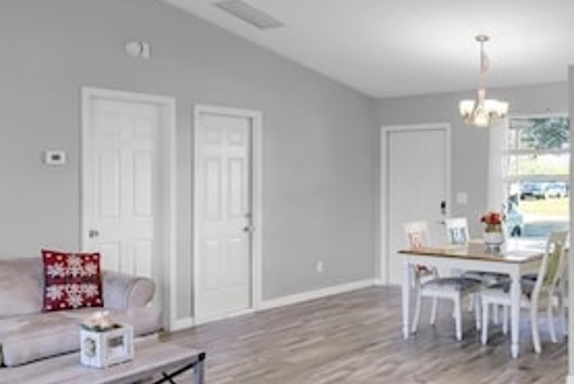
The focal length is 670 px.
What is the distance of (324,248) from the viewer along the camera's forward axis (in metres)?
7.56

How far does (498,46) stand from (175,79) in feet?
9.63

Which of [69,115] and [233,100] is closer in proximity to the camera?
[69,115]

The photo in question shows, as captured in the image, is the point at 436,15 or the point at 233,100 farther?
the point at 233,100

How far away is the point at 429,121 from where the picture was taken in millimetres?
7671

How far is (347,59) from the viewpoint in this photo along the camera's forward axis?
269 inches

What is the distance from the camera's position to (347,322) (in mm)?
6112

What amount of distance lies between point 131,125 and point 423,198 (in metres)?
3.61

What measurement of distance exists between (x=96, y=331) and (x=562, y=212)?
5334mm

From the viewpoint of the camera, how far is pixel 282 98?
702 cm

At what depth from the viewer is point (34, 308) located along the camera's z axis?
4.70 meters

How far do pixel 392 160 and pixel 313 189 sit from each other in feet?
4.22

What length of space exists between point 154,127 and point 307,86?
1966mm

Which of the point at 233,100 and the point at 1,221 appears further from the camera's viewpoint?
the point at 233,100

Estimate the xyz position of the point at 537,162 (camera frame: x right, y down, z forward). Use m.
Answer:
(2.79, -0.32, 7.10)

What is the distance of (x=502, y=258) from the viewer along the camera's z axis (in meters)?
4.95

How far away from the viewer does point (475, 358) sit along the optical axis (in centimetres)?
479

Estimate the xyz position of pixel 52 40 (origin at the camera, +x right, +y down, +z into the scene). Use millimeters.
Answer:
(-1721, -1142, 5225)

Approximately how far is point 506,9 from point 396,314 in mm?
3014

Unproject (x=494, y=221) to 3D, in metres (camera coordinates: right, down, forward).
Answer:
(1.77, 0.24, 5.50)

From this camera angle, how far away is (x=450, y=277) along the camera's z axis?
5.83 meters
